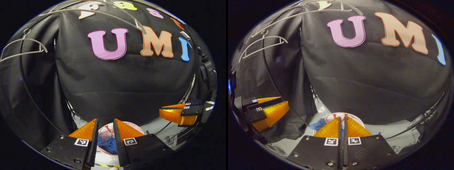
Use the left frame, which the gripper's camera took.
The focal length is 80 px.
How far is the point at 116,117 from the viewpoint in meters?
0.747

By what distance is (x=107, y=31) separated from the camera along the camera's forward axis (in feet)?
1.357

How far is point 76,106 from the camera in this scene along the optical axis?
708 mm

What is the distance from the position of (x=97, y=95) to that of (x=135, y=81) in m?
0.345

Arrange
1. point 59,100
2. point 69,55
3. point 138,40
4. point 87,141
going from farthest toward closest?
point 59,100, point 69,55, point 138,40, point 87,141

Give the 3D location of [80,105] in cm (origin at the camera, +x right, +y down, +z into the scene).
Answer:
(-33.5, 23.7, 69.7)

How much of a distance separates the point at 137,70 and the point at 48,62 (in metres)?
0.726

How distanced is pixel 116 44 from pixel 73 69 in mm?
399

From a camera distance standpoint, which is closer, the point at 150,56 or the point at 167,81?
the point at 150,56

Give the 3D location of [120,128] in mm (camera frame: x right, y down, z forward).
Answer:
(15, 80, 104)

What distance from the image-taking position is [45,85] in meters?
0.415

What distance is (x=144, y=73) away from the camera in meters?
0.522

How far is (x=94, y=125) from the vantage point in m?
0.110

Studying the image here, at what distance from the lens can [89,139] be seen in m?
0.068

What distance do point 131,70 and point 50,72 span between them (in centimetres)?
66.6

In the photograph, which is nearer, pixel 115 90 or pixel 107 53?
pixel 107 53

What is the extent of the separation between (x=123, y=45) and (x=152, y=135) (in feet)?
1.753

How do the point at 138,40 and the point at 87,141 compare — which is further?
the point at 138,40

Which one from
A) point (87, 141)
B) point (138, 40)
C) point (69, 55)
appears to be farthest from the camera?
point (69, 55)

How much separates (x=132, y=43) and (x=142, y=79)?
0.304 metres

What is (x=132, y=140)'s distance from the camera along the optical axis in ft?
0.203

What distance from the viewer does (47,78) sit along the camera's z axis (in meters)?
0.441

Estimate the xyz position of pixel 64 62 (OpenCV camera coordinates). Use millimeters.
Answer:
(-411, -223, 526)
